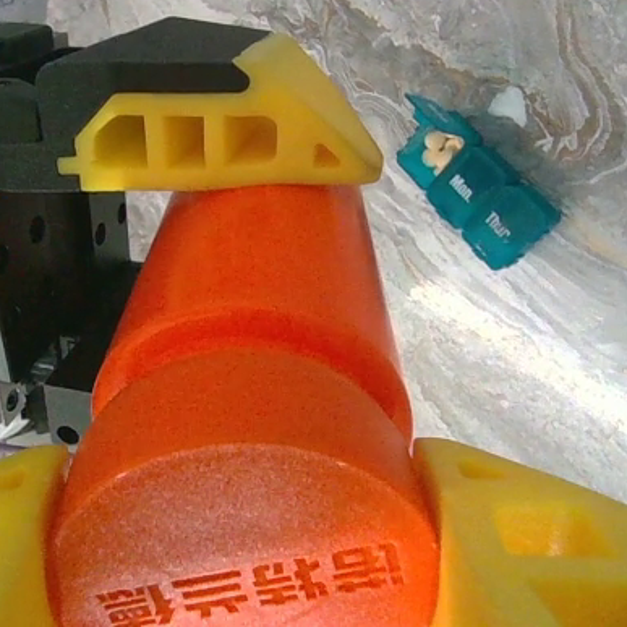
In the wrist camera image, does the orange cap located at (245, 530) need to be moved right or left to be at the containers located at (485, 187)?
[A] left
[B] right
[B]
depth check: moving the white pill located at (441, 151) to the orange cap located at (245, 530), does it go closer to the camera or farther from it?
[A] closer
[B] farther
[A]
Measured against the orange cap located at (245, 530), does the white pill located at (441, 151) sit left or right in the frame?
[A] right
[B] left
[A]
